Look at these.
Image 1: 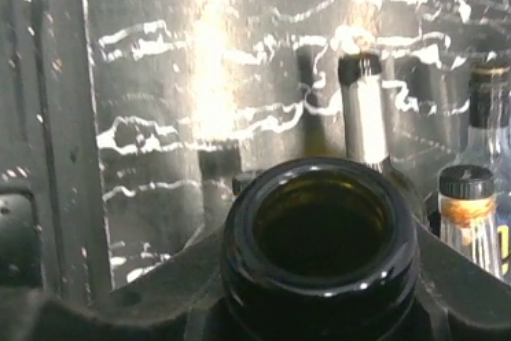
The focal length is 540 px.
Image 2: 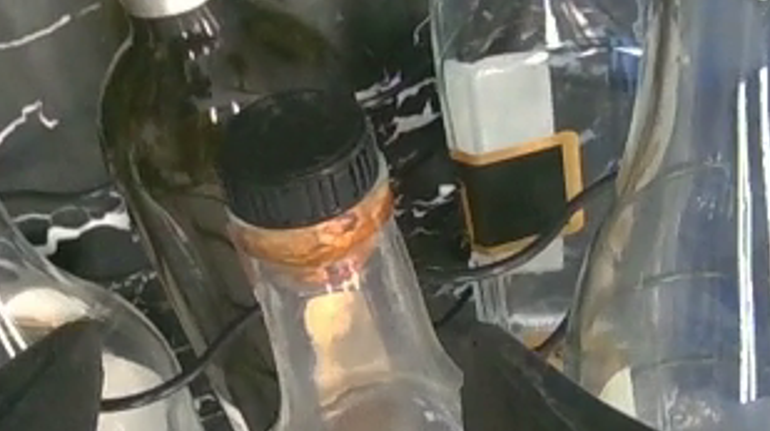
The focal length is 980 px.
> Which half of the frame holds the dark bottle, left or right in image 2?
left
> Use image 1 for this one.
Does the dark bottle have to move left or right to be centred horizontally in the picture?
left
